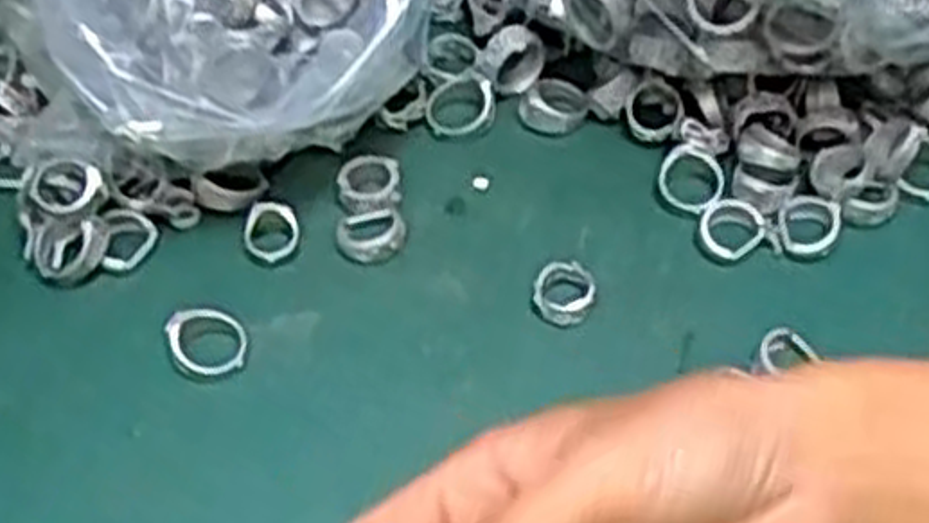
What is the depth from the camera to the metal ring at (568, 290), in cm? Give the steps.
Edge pixels: (562, 260), (562, 328)
True size parallel to the image plane ~ 2.4 cm
Size in the image = 328 - 260 = 68 px
Focal length ~ 1330 px
Distance = focal length * true size / size in the image = 1330 * 2.4 / 68 = 46.9 cm
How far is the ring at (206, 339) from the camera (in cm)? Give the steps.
Edge pixels: (166, 343), (249, 343)
True size parallel to the image plane ~ 2.8 cm
Size in the image = 249 - 166 = 83 px
Distance = focal length * true size / size in the image = 1330 * 2.8 / 83 = 44.9 cm
